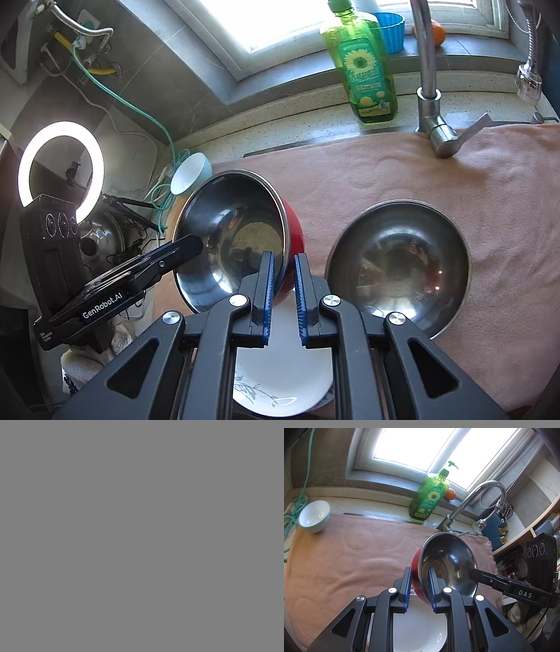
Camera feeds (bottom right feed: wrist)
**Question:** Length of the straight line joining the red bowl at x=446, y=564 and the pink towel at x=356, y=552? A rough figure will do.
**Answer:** 22 cm

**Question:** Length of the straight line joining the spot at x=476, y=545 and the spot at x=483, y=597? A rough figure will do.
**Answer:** 53 cm

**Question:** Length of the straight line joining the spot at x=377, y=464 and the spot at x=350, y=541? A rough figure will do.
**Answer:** 38 cm

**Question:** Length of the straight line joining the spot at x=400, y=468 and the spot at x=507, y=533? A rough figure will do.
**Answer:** 74 cm

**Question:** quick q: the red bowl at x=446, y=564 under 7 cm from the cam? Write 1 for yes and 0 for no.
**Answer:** 0

